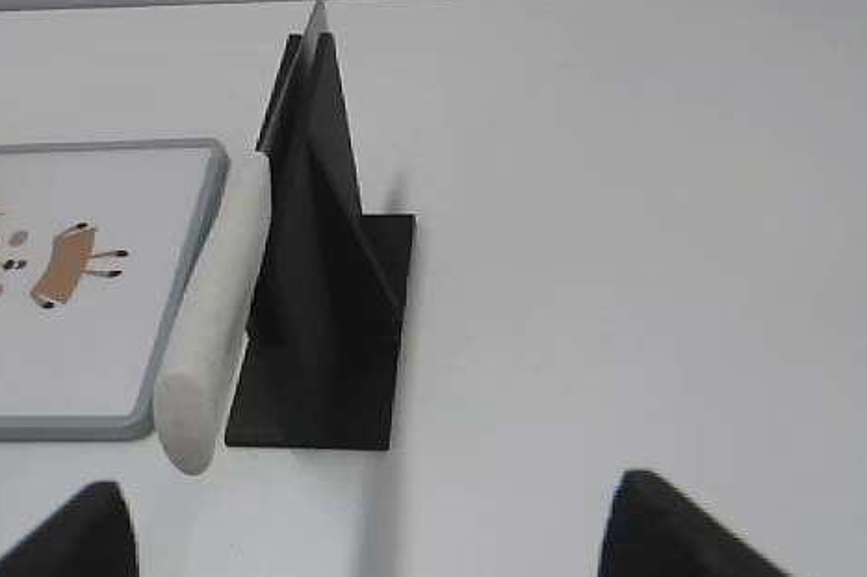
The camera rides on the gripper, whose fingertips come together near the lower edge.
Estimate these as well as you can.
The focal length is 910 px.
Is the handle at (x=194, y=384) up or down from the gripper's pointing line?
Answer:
down
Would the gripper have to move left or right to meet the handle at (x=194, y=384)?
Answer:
left
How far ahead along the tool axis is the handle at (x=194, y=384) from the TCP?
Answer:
13.9 cm
